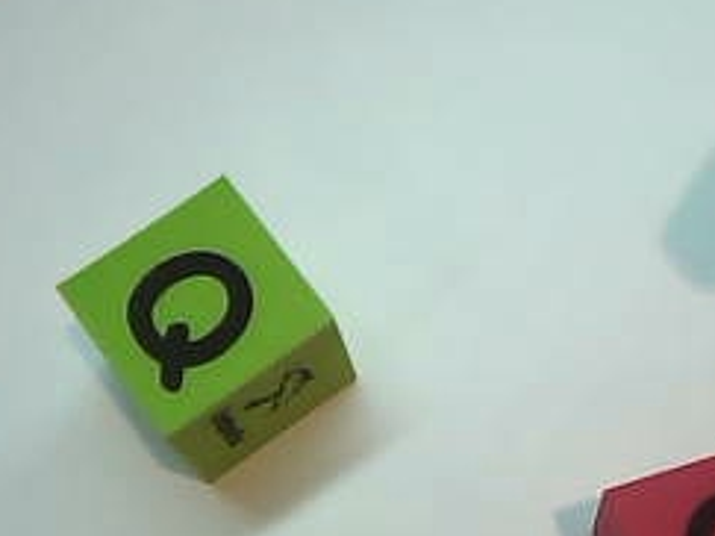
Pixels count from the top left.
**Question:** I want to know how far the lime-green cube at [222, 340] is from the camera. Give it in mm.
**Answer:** About 333 millimetres.

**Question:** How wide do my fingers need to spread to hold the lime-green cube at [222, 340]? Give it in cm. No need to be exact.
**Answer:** Around 5 centimetres, I'd say.

